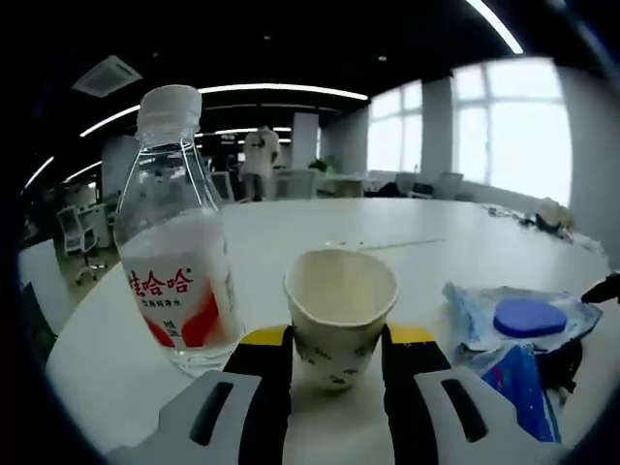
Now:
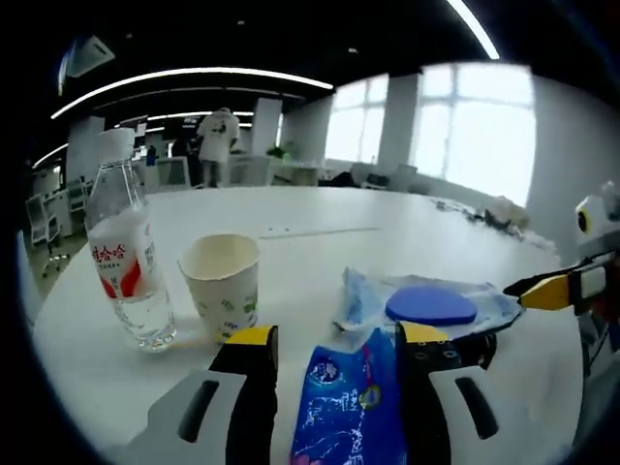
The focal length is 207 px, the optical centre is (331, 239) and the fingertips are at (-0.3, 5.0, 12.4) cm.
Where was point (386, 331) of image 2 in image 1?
[524, 348]
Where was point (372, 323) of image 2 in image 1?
[490, 339]
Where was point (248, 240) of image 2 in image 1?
[361, 255]
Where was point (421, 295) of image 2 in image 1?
[520, 307]
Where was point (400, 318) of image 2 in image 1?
[510, 331]
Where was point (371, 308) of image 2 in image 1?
[481, 324]
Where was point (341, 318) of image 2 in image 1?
[463, 337]
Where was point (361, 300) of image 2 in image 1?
[472, 316]
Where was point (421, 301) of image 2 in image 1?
[522, 313]
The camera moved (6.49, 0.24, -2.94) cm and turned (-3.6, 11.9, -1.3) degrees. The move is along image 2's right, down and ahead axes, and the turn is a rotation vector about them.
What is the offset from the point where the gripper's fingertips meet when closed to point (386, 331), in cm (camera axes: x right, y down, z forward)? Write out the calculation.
Match in image 1: (524, 348)
Lens distortion: too large to triangulate
Depth by eye ≈ 13.2 cm
Right of the camera ≈ 3.9 cm
Down from the camera ≈ 6.5 cm
Offset = (right, down, depth) - fingertips = (3.9, 6.5, 13.2) - (-0.3, 5.0, 12.4) = (4.2, 1.5, 0.8) cm
Between the fingers? maybe
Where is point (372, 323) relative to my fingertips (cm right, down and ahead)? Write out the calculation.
Match in image 1: (490, 339)
Lens distortion: too large to triangulate
Depth by eye ≈ 18.4 cm
Right of the camera ≈ 4.0 cm
Down from the camera ≈ 8.0 cm
Offset = (right, down, depth) - fingertips = (4.0, 8.0, 18.4) - (-0.3, 5.0, 12.4) = (4.3, 3.0, 6.0) cm
Between the fingers? no
